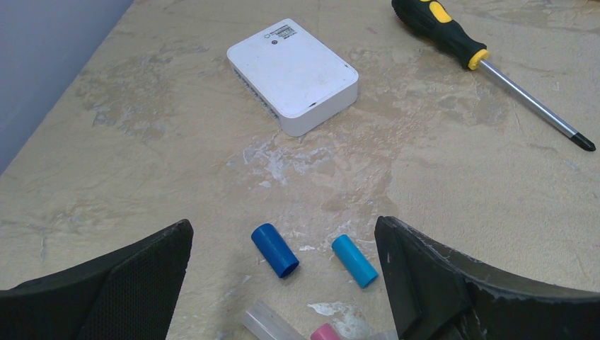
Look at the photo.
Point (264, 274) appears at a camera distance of 18 cm.
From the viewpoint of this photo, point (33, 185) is 23 cm away.
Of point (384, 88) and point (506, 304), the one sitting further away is point (384, 88).
